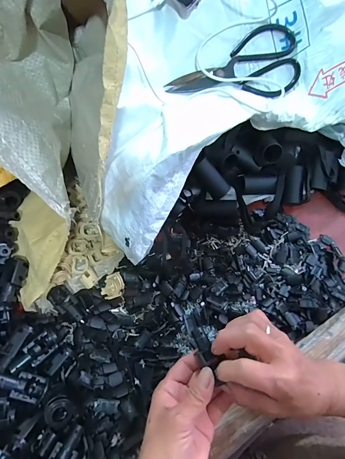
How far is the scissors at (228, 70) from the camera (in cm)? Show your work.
Edge pixels: (171, 93), (281, 25)
Physical span parallel to the image plane ≈ 19.8 cm
Span in the image = √((281 - 171)² + (93 - 25)²) = 129 px
Focal length ≈ 280 px
Distance from the camera = focal length × physical span / span in the image = 280 × 19.8 / 129 = 43.0 cm
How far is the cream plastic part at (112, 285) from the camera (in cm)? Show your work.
Edge pixels: (113, 273), (113, 299)
Physical span parallel to the image plane ≈ 3.4 cm
Span in the image = 299 - 273 = 26 px
Distance from the camera = focal length × physical span / span in the image = 280 × 3.4 / 26 = 36.6 cm
